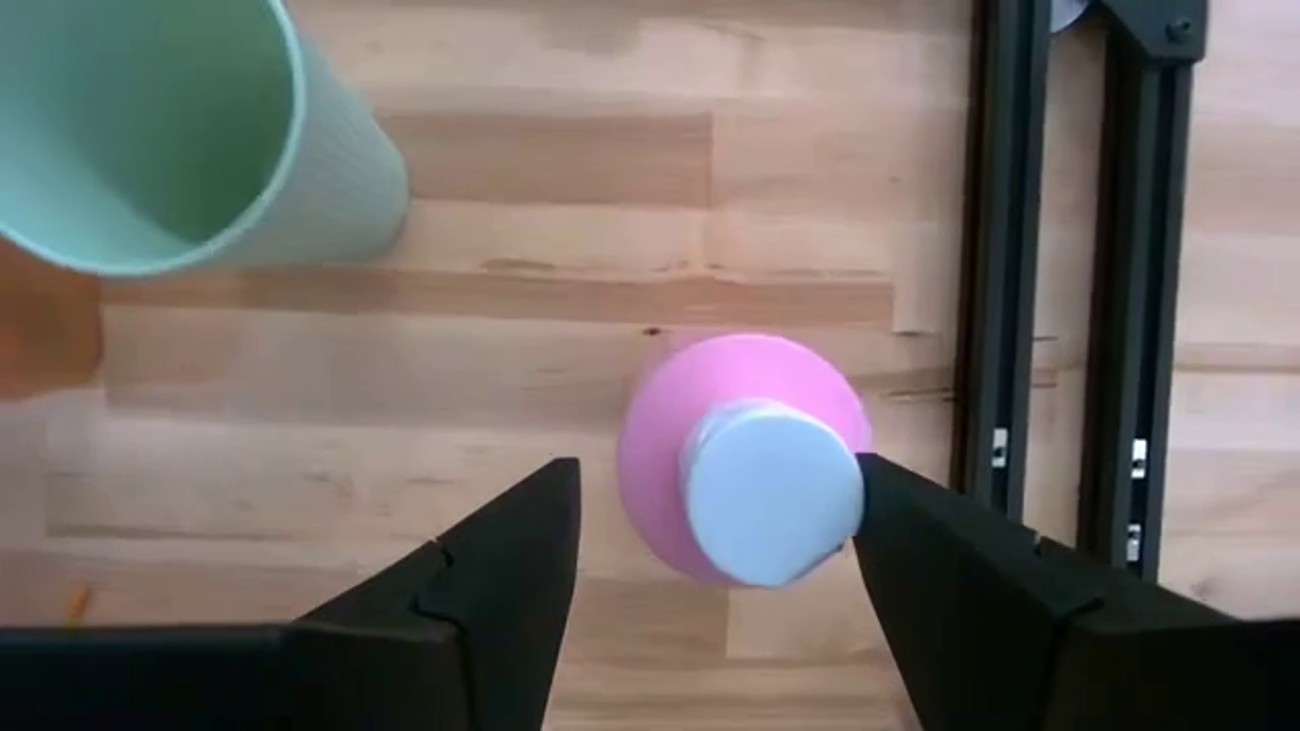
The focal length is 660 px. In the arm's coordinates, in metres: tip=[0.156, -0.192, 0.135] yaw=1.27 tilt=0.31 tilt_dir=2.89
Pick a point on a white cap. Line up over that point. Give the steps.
White cap: at (774, 498)
Spot straight below the gripper: (727, 476)
Error right in the image ~ 0.006 m
Error up in the image ~ 0.000 m
Image right, in the arm's axes = (cos(yaw), sin(yaw)) = (cos(1.27), sin(1.27)) = (0.296, 0.955)
Image up, in the arm's axes = (-sin(yaw), cos(yaw)) = (-0.955, 0.296)
Move = error right * image right + error up * image up = 0.006 * (0.296, 0.955) + 0.000 * (-0.955, 0.296) = (0.002, 0.006) m
Goal = tip + move = (0.156, -0.192) + (0.002, 0.006) = (0.158, -0.186) m
Length of the move = sqrt(0.002**2 + 0.006**2) = 0.006 m
Lined up before the move (within 0.02 m)? 0.006 < 0.02, so yes
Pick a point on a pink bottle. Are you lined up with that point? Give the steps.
Pink bottle: at (746, 429)
Spot straight below the gripper: (727, 476)
Error right in the image ~ 0.002 m
Error up in the image ~ 0.010 m
Image right, in the arm's axes = (cos(yaw), sin(yaw)) = (cos(1.27), sin(1.27)) = (0.296, 0.955)
Image up, in the arm's axes = (-sin(yaw), cos(yaw)) = (-0.955, 0.296)
Move = error right * image right + error up * image up = 0.002 * (0.296, 0.955) + 0.010 * (-0.955, 0.296) = (-0.009, 0.005) m
Goal = tip + move = (0.156, -0.192) + (-0.009, 0.005) = (0.147, -0.187) m
Length of the move = sqrt((-0.009)**2 + 0.005**2) = 0.010 m
Lined up (within 0.02 m)? 0.010 < 0.02, so yes
